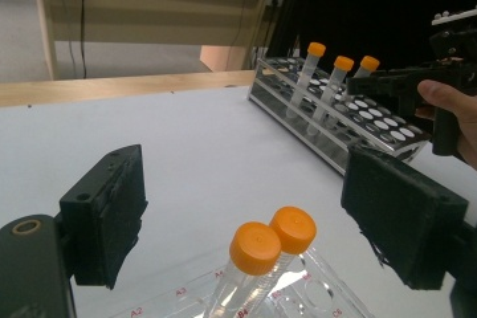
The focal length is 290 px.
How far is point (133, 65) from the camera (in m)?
2.106
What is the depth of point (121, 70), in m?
2.003
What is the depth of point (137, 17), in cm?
146.2
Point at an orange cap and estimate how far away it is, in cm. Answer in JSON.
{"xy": [256, 243], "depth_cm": 12.2}
